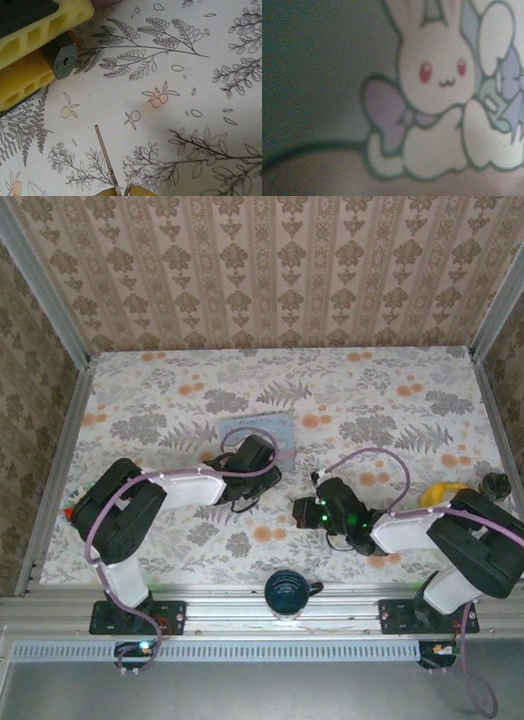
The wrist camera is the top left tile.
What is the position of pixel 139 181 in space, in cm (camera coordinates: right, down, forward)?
(0.4, 3.9, 11.4)

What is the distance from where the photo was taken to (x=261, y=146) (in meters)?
0.09

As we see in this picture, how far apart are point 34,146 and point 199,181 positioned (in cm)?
11.3

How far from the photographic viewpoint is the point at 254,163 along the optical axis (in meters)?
0.09

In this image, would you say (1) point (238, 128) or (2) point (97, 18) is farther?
(2) point (97, 18)

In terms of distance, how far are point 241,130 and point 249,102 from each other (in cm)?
1.1

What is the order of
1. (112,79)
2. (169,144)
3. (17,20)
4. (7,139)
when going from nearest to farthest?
(17,20) → (169,144) → (112,79) → (7,139)

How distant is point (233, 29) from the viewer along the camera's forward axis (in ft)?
0.35

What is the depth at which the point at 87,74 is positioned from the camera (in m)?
0.15

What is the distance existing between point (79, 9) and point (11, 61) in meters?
0.04

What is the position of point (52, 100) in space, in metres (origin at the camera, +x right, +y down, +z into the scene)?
(-0.053, 0.002, 0.163)

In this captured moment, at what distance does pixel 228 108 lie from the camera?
0.10m

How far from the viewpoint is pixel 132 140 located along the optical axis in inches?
4.76

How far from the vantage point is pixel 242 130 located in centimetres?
9.5

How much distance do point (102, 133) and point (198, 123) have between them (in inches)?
2.08

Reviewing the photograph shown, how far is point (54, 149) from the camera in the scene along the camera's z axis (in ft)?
0.49

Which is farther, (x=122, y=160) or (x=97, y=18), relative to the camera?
(x=97, y=18)

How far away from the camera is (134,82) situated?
0.13 metres

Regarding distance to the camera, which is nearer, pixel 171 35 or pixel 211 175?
pixel 211 175

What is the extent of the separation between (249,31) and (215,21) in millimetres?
16

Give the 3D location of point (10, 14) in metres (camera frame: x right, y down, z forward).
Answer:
(-0.041, -0.028, 0.081)

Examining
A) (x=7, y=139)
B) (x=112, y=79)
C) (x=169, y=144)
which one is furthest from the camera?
(x=7, y=139)
